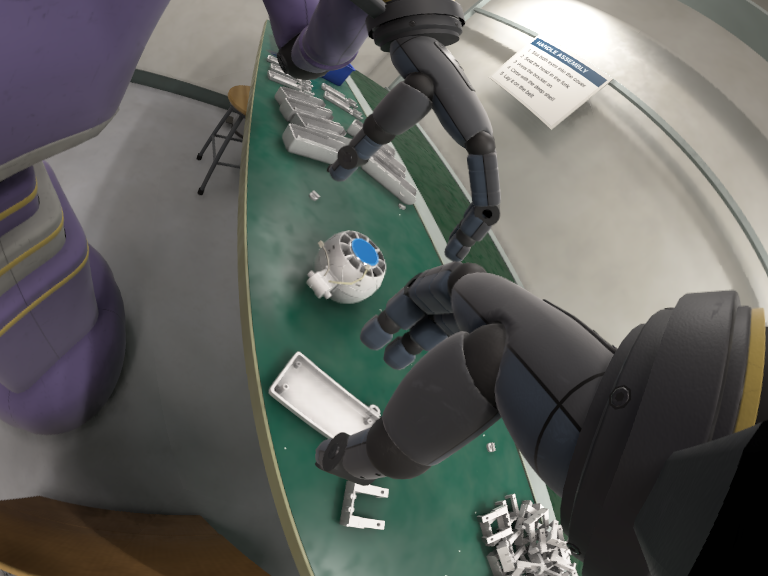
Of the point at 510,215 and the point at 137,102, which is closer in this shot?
the point at 510,215

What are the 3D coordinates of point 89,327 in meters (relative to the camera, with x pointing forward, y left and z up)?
(0.445, 0.688, -0.092)

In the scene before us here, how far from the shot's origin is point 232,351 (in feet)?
2.965

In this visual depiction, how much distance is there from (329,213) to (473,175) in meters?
0.242

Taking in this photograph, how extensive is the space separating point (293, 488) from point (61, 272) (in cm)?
51.2

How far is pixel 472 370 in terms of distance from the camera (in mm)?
68

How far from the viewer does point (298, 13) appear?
0.837ft

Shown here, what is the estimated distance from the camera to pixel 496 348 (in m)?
0.067

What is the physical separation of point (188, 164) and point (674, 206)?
192.3 centimetres

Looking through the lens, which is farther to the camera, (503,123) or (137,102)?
(137,102)

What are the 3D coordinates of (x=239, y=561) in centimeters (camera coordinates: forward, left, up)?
(23.5, 18.8, -35.5)

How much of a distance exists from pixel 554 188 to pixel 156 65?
7.375ft

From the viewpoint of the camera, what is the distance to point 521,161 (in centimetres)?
90.7

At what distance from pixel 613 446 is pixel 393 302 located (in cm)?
13.1

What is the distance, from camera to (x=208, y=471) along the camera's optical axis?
0.633 metres

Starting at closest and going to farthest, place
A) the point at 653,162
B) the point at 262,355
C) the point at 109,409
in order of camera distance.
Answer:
1. the point at 262,355
2. the point at 109,409
3. the point at 653,162

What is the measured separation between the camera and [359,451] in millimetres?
87

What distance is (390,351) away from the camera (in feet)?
0.551

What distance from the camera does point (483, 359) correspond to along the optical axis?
6.7 centimetres

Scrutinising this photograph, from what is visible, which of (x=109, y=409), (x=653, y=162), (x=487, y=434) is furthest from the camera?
(x=653, y=162)

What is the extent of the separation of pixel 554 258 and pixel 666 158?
0.509m

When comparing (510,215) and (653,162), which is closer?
(653,162)

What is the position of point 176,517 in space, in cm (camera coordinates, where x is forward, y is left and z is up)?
(45.7, 52.5, -58.0)
